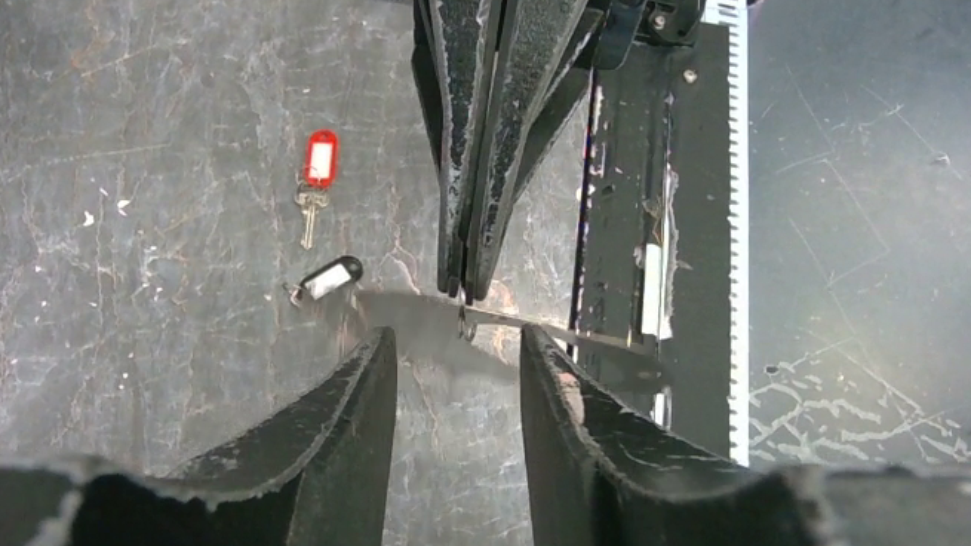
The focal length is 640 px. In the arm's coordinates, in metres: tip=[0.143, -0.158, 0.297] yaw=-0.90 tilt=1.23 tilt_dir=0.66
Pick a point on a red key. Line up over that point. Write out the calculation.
Red key: pixel (325, 144)
Spot straight below the gripper: (437, 441)
Offset right in the image ≈ -0.087 m
Offset up in the image ≈ 0.215 m
Image right, in the arm's axes = (cos(yaw), sin(yaw)) = (cos(-0.90), sin(-0.90)) = (0.622, -0.783)
Image up, in the arm's axes = (-sin(yaw), cos(yaw)) = (0.783, 0.622)
Move = offset right * image right + offset up * image up = -0.087 * (0.622, -0.783) + 0.215 * (0.783, 0.622) = (0.114, 0.202) m
New position = tip + move = (0.143, -0.158) + (0.114, 0.202) = (0.257, 0.044) m
Distance to move = sqrt(0.114^2 + 0.202^2) = 0.232 m
Lined up before moving (within 0.02 m)? 0.232 >= 0.02, so no
